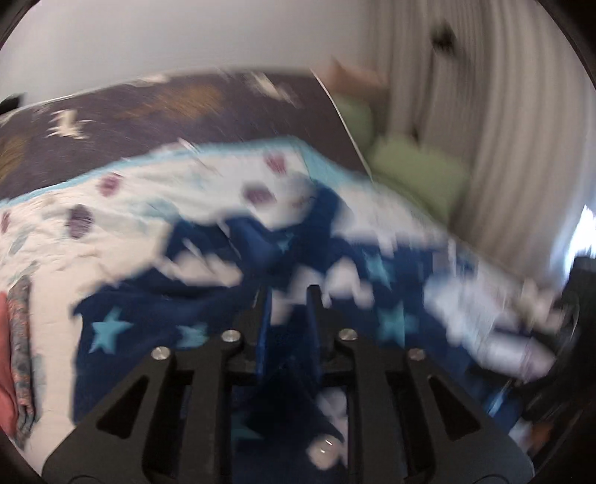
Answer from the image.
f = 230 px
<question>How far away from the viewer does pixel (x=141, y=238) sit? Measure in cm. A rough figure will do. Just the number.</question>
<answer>47</answer>
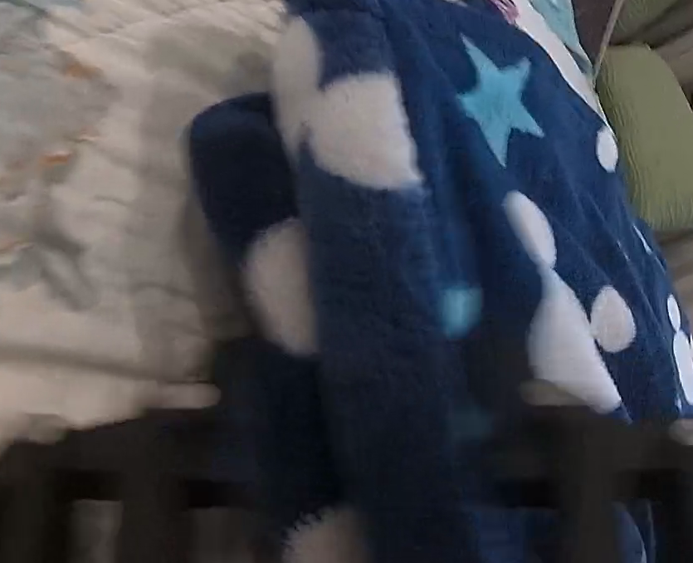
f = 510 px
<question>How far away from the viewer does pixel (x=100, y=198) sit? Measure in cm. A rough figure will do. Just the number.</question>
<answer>11</answer>
